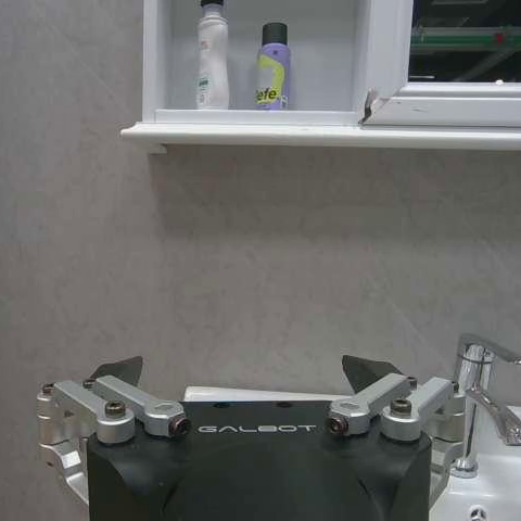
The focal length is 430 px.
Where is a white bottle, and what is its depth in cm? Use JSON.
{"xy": [212, 54], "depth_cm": 54.3}
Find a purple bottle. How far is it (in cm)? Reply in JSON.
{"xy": [272, 67], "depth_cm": 54.5}
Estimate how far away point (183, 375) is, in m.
0.67
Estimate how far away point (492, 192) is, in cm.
59.3
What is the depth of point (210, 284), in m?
0.65
